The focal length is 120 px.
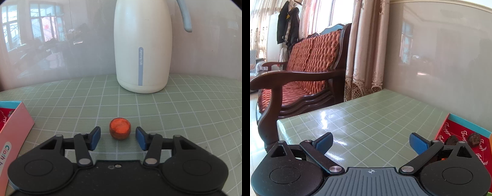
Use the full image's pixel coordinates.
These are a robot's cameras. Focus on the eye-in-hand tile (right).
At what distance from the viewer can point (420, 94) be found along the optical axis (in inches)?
22.47

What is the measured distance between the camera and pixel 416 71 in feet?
1.845

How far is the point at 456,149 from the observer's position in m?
0.072

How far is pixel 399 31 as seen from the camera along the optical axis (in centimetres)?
57.6

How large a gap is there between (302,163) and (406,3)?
0.753m

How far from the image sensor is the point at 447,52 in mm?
440

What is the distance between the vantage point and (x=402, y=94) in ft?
2.096

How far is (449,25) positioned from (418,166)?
0.603 metres

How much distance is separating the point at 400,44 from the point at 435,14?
25.5 centimetres

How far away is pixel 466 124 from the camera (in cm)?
26.5

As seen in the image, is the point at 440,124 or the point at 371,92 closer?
the point at 440,124

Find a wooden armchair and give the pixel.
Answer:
[294, 83]

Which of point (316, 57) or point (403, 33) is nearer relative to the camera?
point (403, 33)

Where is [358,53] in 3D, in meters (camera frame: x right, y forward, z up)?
(-0.060, 0.580, 0.221)

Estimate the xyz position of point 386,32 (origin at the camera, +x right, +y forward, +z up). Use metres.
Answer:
(0.079, 0.565, 0.340)

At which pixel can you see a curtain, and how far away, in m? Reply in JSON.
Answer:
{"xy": [367, 57], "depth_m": 0.613}

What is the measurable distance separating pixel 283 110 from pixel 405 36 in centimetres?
73.5

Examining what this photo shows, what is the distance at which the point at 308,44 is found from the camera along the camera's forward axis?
1.034 meters
